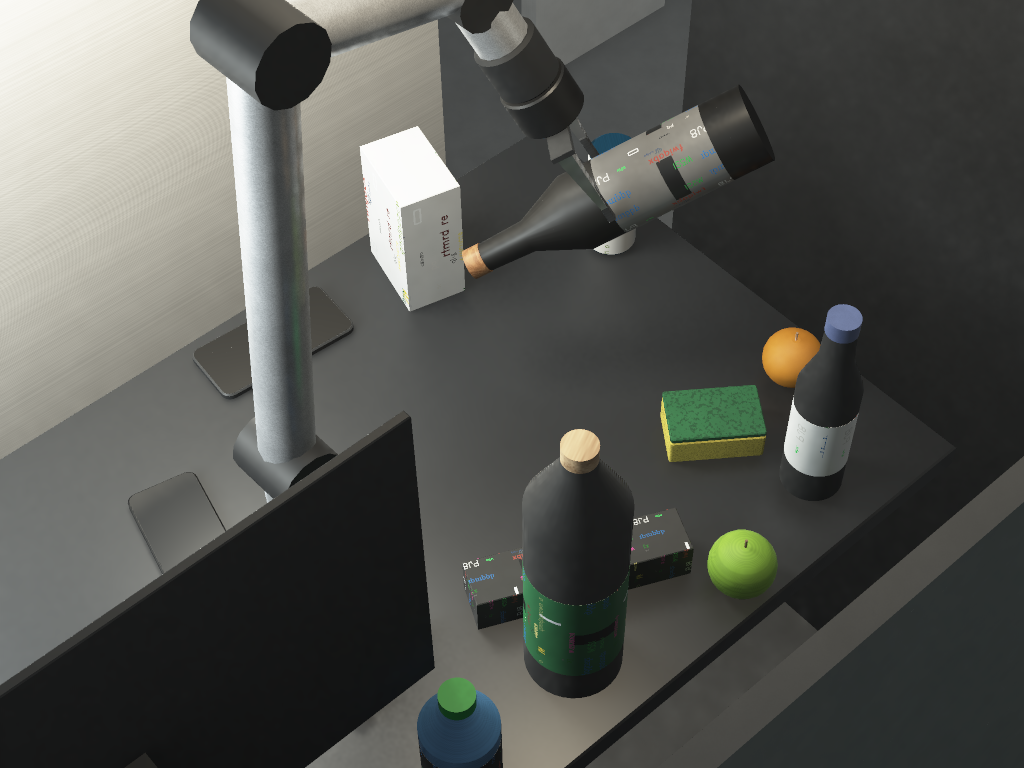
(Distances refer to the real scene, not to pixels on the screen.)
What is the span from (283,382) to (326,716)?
0.263 m

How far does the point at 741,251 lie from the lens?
2214 millimetres

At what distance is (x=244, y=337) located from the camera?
1735 millimetres

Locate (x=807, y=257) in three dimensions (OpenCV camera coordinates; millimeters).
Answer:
(366, -157, 2108)

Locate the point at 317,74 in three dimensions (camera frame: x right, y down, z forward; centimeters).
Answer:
(-13.0, -20.7, 113.9)

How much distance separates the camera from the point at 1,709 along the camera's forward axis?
100.7cm

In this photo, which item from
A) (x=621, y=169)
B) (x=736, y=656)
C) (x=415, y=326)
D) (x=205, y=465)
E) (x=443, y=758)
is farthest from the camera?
(x=736, y=656)

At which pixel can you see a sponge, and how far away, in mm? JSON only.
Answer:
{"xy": [713, 423], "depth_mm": 1623}

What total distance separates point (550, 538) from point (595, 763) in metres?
1.248

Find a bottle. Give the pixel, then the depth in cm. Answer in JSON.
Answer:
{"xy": [576, 569], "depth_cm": 132.1}

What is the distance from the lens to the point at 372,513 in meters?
1.168

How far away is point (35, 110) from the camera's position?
1.678 meters

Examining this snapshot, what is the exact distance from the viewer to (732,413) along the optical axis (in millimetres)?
1630

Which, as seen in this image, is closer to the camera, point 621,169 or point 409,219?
point 621,169

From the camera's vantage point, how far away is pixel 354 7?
3.933 ft

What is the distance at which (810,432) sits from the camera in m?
1.534

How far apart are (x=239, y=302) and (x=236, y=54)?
992 mm

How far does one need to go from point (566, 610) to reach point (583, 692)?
0.452 feet

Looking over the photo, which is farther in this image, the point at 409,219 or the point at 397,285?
the point at 397,285
